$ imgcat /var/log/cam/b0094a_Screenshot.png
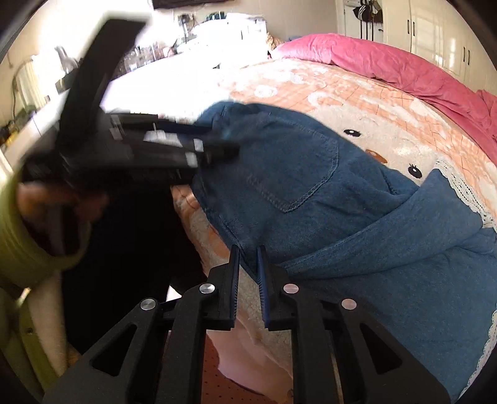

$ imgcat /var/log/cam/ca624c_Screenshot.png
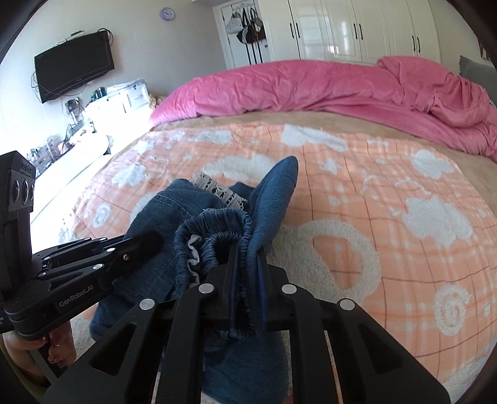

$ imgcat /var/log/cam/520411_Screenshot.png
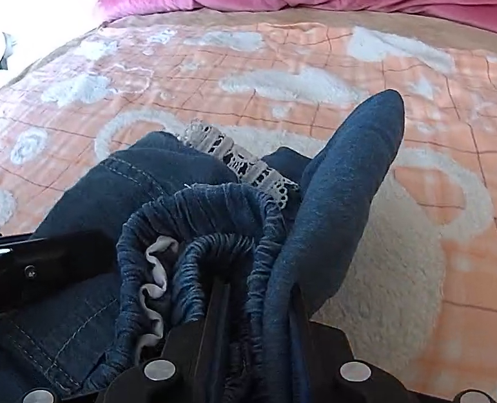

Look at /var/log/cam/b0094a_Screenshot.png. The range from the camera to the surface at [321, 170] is 16 centimeters.
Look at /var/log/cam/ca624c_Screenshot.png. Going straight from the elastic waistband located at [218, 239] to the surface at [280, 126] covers 36 centimeters.
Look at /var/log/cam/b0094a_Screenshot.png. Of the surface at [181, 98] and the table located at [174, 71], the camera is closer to the surface at [181, 98].
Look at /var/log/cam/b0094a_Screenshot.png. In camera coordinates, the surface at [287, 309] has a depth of 7 centimeters.
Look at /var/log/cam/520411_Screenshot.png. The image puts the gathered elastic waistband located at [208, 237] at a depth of 13 centimeters.
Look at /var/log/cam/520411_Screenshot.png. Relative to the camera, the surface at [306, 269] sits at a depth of 12 centimeters.
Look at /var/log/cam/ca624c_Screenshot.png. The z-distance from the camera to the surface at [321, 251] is 19 centimeters.
